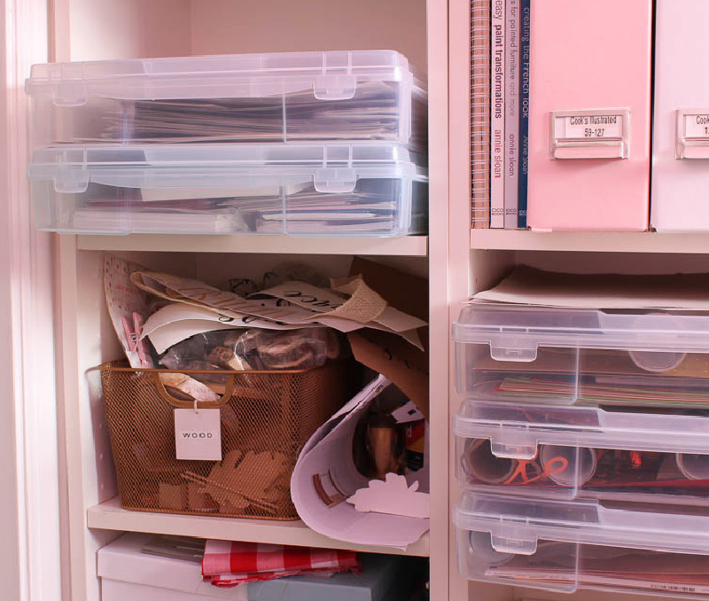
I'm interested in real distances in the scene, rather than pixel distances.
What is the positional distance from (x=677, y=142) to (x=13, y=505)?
2.72 feet

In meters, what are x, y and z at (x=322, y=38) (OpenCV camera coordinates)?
(-0.05, -0.40, 1.20)

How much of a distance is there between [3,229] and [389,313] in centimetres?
47

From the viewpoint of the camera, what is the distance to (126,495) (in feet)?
3.23

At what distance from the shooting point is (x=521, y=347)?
2.54 ft

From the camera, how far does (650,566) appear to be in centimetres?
78

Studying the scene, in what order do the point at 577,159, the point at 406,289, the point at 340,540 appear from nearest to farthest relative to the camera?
the point at 577,159
the point at 340,540
the point at 406,289

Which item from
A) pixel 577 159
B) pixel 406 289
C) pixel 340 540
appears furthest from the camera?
pixel 406 289

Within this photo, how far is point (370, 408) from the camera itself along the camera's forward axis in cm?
111

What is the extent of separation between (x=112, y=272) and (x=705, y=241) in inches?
27.5

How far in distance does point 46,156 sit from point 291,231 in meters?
0.29

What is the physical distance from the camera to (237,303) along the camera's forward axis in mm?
1025

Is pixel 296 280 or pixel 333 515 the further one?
pixel 296 280

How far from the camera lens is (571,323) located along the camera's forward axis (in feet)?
2.55

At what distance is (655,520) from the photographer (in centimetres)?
76

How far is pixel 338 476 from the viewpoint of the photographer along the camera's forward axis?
39.4 inches

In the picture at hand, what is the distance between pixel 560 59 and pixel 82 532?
783mm

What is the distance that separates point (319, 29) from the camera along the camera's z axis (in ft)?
3.93

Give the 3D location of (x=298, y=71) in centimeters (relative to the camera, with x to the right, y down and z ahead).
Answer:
(-6, -24, 81)

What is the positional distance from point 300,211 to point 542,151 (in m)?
0.25

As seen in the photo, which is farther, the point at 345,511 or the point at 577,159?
the point at 345,511

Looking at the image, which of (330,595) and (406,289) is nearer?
(330,595)

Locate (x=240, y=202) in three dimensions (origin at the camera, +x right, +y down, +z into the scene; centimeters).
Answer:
(-13, -11, 86)
